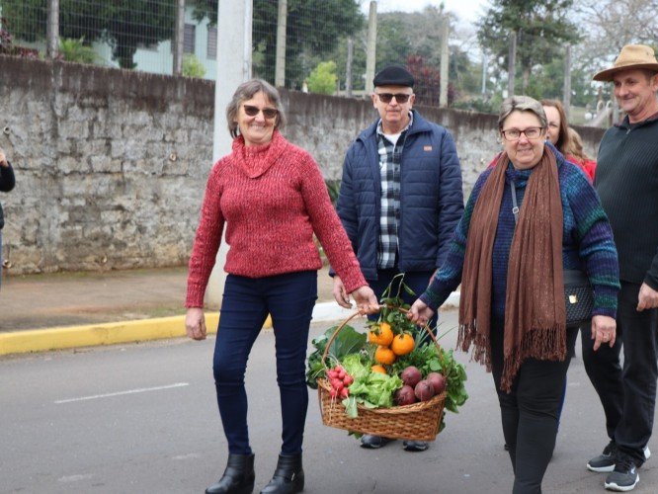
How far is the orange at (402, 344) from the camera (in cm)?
484.0
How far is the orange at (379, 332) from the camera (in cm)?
486.7
